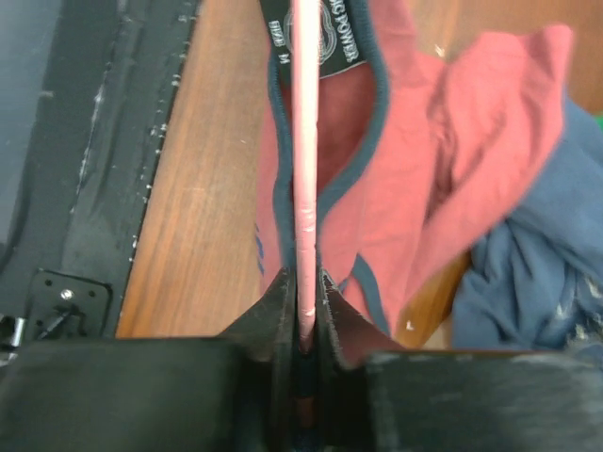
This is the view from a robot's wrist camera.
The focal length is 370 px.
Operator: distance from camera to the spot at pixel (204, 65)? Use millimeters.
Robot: 341 millimetres
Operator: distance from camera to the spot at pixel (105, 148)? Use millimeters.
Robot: 339 millimetres
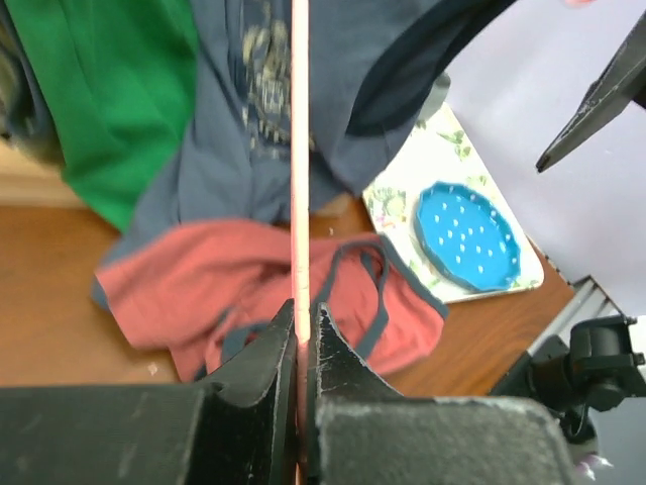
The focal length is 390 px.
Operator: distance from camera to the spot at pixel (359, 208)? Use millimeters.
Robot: 583 millimetres
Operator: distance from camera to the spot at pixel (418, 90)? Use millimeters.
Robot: 404 millimetres
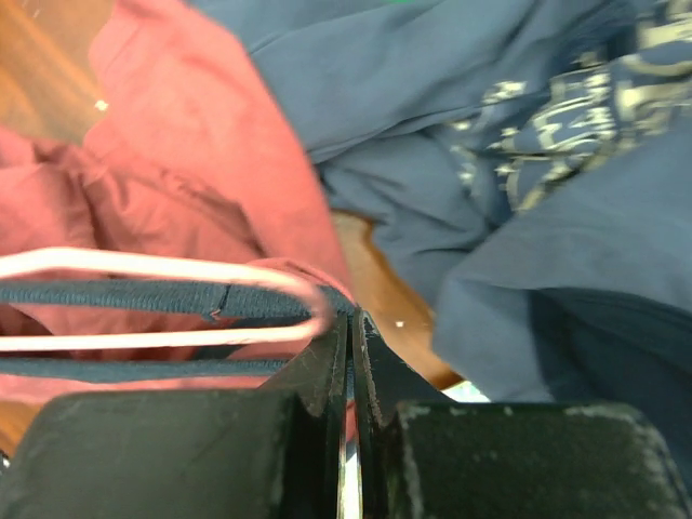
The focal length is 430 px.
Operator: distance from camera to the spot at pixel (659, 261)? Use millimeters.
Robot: 141 millimetres
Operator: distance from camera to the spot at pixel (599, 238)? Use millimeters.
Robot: 161 millimetres
